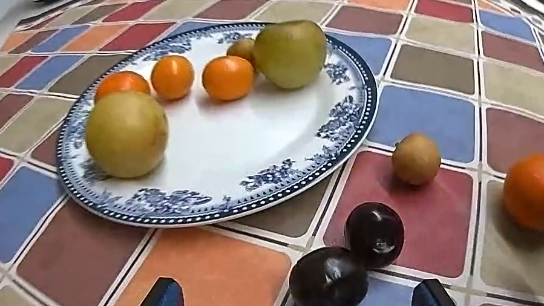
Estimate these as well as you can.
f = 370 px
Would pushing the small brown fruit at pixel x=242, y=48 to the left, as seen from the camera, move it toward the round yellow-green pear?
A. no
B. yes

B.

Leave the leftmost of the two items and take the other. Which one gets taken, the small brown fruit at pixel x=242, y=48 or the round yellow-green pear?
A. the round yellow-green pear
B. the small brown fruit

B.

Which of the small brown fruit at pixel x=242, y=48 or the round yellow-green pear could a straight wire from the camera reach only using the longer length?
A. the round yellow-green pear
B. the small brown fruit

B.

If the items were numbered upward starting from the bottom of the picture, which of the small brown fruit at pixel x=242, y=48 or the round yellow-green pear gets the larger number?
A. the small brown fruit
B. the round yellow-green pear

A.

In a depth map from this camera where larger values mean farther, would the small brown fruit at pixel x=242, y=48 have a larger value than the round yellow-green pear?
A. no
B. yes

B.

